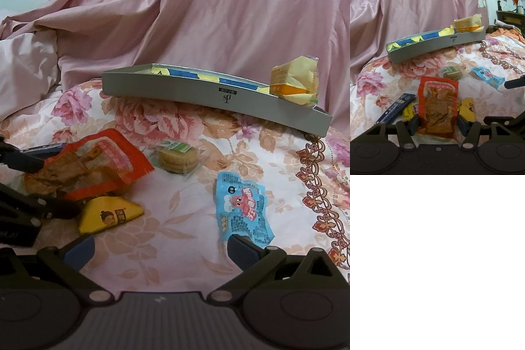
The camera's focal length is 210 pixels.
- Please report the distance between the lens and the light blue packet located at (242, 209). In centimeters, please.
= 19.0
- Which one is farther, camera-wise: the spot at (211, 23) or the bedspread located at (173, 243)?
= spot at (211, 23)
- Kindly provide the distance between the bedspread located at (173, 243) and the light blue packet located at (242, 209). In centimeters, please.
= 7.4
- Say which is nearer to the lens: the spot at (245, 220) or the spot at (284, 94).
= spot at (245, 220)
